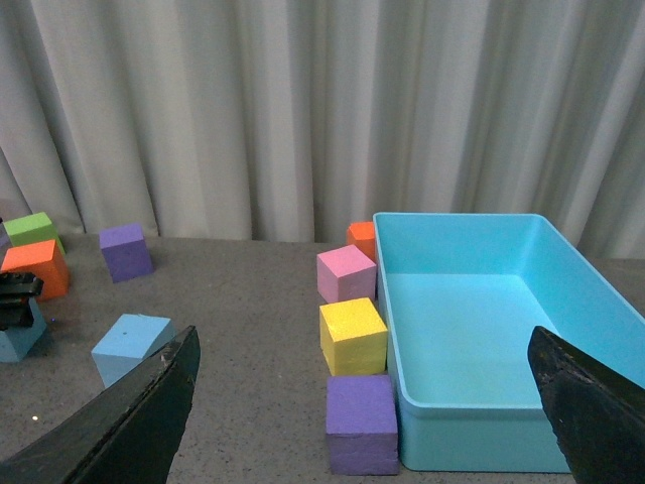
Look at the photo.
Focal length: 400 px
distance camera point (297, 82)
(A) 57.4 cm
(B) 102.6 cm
(A) 57.4 cm
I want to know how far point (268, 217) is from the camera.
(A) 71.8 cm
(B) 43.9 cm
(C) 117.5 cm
(A) 71.8 cm
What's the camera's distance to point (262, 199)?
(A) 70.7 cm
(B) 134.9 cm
(A) 70.7 cm
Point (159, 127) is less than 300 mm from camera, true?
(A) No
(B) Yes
(A) No
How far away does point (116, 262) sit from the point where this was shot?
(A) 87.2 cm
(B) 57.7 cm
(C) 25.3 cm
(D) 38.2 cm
(B) 57.7 cm
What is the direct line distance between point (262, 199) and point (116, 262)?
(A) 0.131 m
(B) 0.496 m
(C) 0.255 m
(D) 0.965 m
(C) 0.255 m
